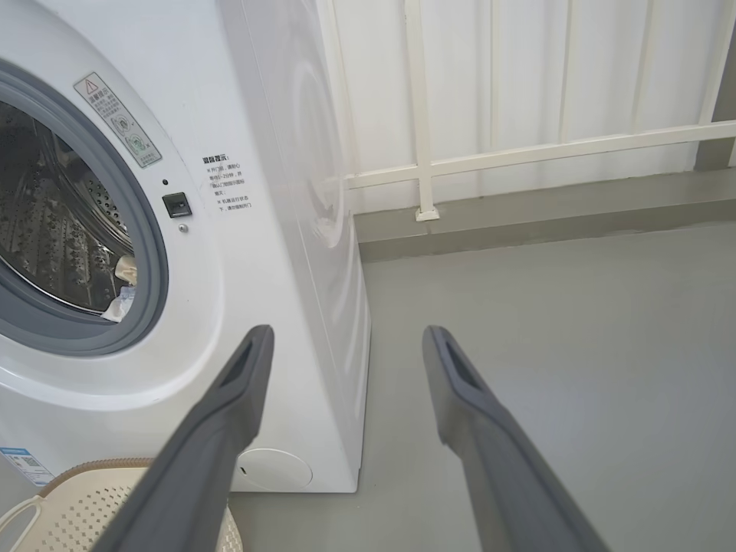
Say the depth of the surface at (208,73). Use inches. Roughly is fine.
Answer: The depth is 10 inches.
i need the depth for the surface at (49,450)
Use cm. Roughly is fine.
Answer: The depth is 52 centimeters.
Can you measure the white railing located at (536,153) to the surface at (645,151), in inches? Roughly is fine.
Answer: Roughly 14 inches.
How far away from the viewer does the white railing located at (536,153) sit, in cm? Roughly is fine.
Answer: About 110 centimeters from the camera.
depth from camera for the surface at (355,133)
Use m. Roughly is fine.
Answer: Depth: 1.08 meters.
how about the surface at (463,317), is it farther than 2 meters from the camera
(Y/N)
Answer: N.
